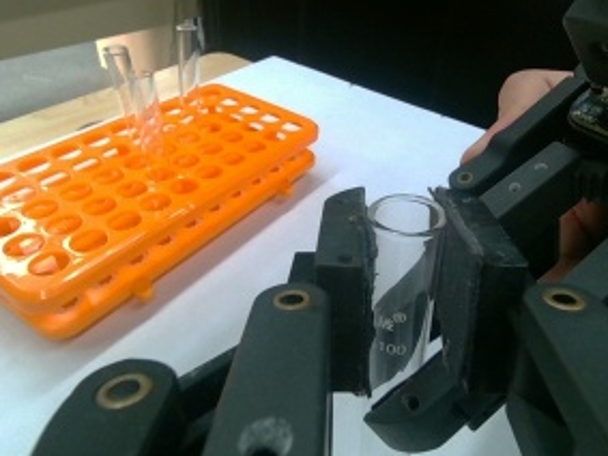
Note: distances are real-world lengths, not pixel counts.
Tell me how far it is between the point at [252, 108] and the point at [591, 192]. About 0.322m
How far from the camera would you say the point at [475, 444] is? About 0.230m
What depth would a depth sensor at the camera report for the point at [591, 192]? About 0.127m
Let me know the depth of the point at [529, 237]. About 0.130m
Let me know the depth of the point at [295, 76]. About 0.578m
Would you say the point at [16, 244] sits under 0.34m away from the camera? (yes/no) Yes
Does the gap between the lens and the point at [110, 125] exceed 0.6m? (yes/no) No
